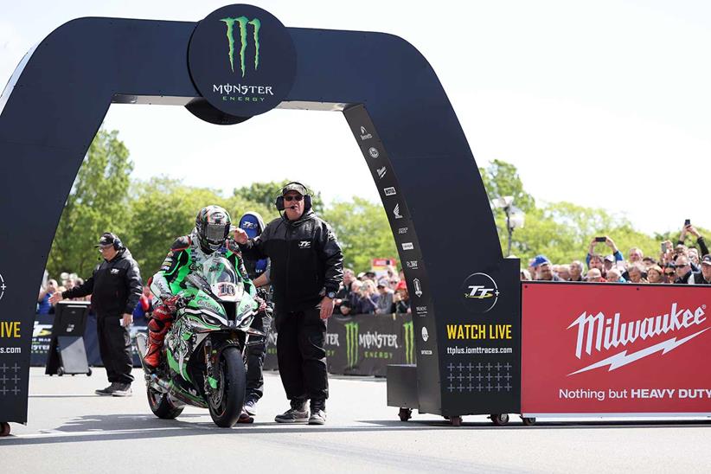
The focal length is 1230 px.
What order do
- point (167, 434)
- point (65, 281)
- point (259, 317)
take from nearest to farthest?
point (167, 434) → point (259, 317) → point (65, 281)

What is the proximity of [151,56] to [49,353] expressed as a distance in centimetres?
1230

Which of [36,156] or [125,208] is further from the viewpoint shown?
[125,208]

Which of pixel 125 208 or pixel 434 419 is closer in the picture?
pixel 434 419

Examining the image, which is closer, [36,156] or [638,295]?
[36,156]

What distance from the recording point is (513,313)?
11570 mm

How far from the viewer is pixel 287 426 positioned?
432 inches

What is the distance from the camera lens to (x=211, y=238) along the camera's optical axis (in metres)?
10.8

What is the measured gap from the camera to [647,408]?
39.0ft

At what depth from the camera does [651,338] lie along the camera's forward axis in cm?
1202

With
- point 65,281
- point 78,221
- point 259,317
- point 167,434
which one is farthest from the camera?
point 78,221

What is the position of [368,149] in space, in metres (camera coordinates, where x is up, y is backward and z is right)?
(0.82, -11.45, 0.13)

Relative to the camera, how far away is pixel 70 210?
70.1 metres

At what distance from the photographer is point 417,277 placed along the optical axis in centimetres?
1145

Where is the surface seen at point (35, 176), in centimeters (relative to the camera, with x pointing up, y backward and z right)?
(50, -1015, -264)

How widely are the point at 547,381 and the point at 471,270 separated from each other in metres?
1.30

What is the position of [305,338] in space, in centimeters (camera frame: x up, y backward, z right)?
(-94, -1132, -46)

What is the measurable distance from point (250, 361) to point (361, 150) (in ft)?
7.65

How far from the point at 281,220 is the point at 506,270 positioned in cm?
216

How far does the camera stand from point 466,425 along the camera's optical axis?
1140 cm

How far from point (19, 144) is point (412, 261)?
12.1ft

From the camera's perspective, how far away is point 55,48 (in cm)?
1028

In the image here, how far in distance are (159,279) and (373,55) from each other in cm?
280
